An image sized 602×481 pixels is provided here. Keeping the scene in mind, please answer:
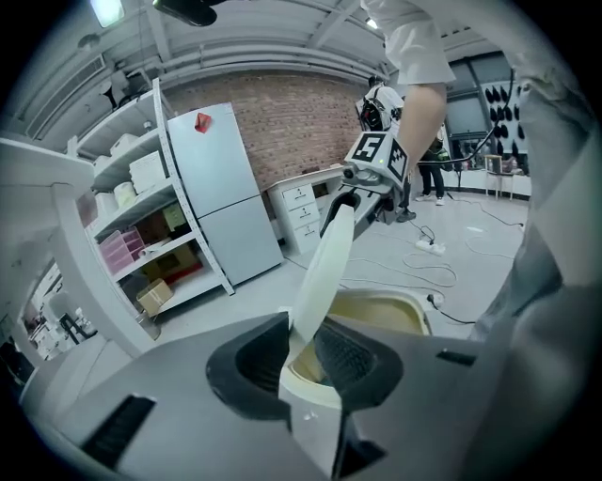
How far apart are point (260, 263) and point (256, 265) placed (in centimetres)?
3.7

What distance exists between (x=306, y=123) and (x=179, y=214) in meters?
1.98

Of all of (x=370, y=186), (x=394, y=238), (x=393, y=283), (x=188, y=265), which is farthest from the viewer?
(x=188, y=265)

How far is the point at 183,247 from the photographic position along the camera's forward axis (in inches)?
50.03

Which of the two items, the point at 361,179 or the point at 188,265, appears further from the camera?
the point at 188,265

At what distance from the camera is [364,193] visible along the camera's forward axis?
0.21m

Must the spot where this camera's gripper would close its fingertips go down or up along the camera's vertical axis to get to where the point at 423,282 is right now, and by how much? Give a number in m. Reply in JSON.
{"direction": "down", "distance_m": 0.176}

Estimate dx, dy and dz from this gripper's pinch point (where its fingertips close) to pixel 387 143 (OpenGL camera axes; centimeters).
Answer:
(11.5, 19.4, -4.7)

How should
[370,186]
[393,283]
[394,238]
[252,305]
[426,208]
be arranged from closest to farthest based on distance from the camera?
[370,186]
[393,283]
[252,305]
[394,238]
[426,208]

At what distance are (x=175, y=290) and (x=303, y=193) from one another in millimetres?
1567

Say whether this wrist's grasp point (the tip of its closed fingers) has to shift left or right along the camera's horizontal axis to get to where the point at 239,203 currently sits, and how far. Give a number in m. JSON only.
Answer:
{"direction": "left", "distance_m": 0.480}

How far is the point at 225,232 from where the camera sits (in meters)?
1.05

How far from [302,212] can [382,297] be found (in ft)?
3.88

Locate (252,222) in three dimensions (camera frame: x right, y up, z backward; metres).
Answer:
(-0.384, 0.169, -1.127)

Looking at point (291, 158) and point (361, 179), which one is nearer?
point (361, 179)

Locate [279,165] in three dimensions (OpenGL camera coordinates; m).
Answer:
(-0.253, 1.000, -1.701)

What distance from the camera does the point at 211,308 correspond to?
3.366 ft

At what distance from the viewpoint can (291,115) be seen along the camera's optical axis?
5.147 ft

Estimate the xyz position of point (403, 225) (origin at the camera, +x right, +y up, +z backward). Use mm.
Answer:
(1114, 181, -1327)

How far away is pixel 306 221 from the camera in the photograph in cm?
140.3

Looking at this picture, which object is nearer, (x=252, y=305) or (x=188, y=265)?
(x=252, y=305)

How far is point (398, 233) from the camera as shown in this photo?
1.22 meters

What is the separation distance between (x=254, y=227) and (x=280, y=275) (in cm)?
46.8

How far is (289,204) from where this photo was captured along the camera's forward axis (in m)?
1.29

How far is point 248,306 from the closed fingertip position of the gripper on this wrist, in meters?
1.00

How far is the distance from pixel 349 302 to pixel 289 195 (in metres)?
1.14

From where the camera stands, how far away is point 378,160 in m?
0.17
